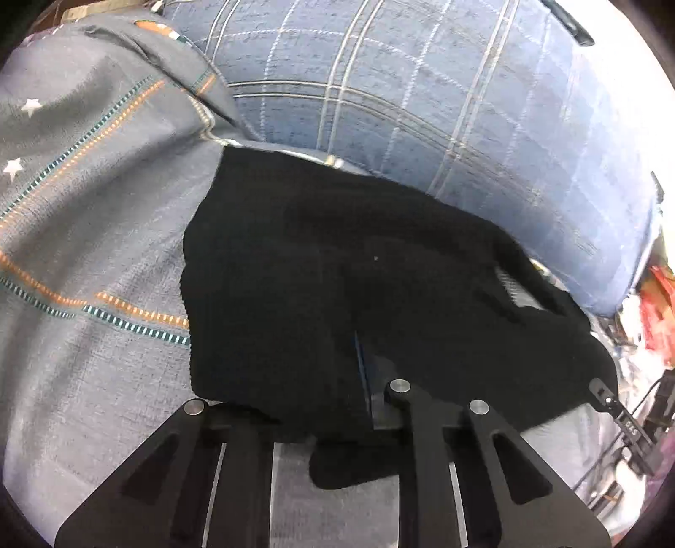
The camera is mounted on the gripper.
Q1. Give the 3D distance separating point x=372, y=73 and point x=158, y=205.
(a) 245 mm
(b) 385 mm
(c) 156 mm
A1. a

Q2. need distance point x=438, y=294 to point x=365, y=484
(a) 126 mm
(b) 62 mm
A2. a

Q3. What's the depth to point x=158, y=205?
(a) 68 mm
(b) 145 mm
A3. b

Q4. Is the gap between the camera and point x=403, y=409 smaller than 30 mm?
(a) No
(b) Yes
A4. a

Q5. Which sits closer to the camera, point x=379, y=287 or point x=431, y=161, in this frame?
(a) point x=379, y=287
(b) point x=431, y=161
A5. a

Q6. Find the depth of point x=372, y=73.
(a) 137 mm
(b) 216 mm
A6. b

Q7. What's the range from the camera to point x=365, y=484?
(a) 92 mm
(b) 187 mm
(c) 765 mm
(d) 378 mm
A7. a

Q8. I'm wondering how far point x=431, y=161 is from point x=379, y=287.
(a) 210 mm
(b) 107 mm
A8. a

